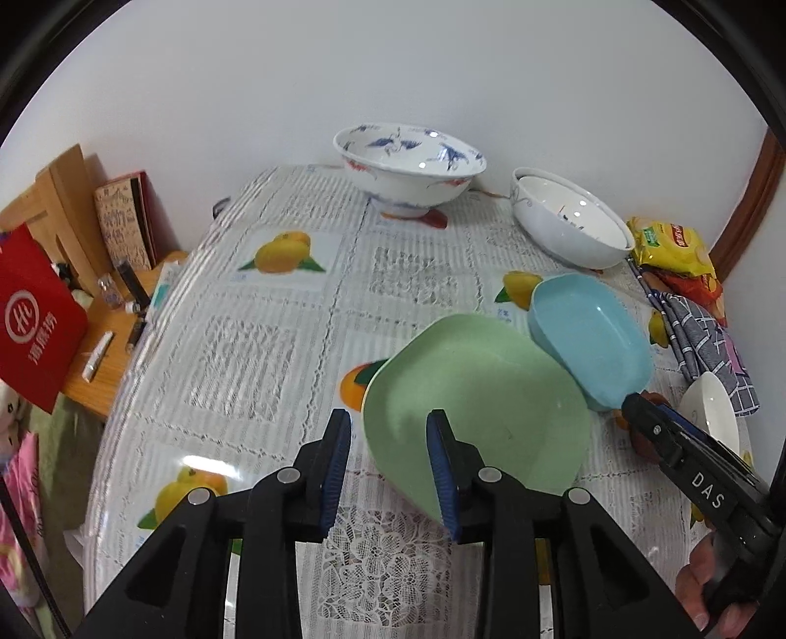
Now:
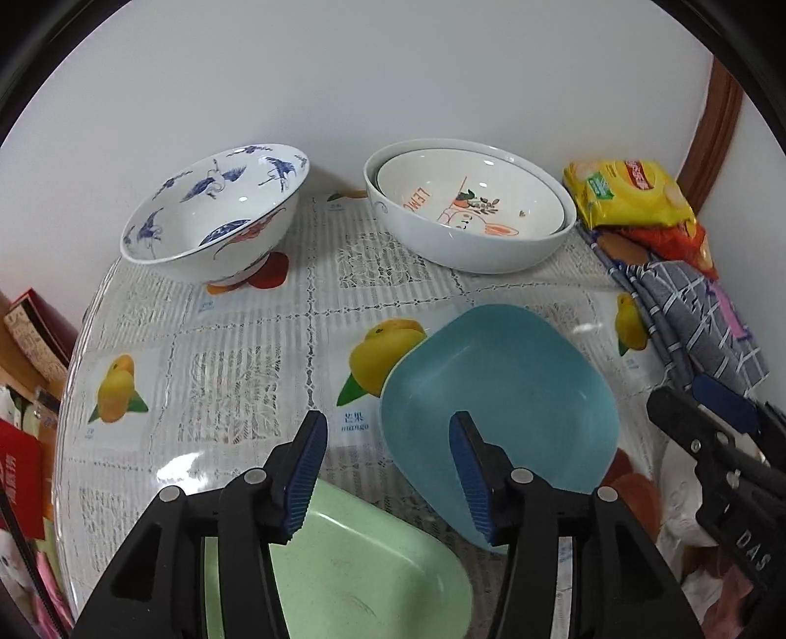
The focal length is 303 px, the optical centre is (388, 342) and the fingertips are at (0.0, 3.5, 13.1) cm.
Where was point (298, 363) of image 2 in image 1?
[465, 274]
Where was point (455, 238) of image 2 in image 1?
[570, 232]
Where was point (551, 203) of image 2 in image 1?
[619, 236]
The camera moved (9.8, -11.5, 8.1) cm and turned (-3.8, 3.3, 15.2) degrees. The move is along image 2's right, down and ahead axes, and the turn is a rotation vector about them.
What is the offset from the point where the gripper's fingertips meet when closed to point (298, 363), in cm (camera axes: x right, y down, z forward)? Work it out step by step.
In image 1: (465, 274)
Lens distortion: small
Without the rotation = (465, 274) rotated by (3.8, -3.3, -15.2) degrees = (425, 238)
Shift in x = 425 − 298 = 127 px
Pixels from centre = 425 − 388 = 37 px
Depth = (focal length × move right − pixels from centre × move ahead) ÷ shift = (303 × 9.8 − 37 × 8.1) ÷ 127 = (2969.4 − 299.7) ÷ 127 = 2669.7 ÷ 127 = 21.0 cm
Right of the camera ≈ -6.4 cm
Down from the camera ≈ 1.5 cm
From the fingertips = (right, down, depth) − fingertips = (-6.4, 1.5, 21.0) − (0.0, 3.5, 13.1) = (-6.4, -2.0, 7.9) cm
Between the fingers? no
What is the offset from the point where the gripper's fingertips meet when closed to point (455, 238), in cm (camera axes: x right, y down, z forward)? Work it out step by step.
In image 1: (570, 232)
Lens distortion: too large to triangulate
Depth ≈ 19.0 cm
Right of the camera ≈ 4.4 cm
Down from the camera ≈ -6.9 cm
From the fingertips = (right, down, depth) − fingertips = (4.4, -6.9, 19.0) − (0.0, 3.5, 13.1) = (4.4, -10.4, 5.9) cm
Between the fingers? no
